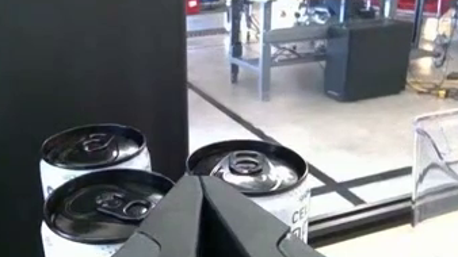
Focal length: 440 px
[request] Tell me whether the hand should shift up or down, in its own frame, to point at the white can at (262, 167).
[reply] Down
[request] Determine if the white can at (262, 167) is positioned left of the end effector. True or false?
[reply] False
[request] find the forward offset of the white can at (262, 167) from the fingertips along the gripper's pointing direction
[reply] About 3.3in
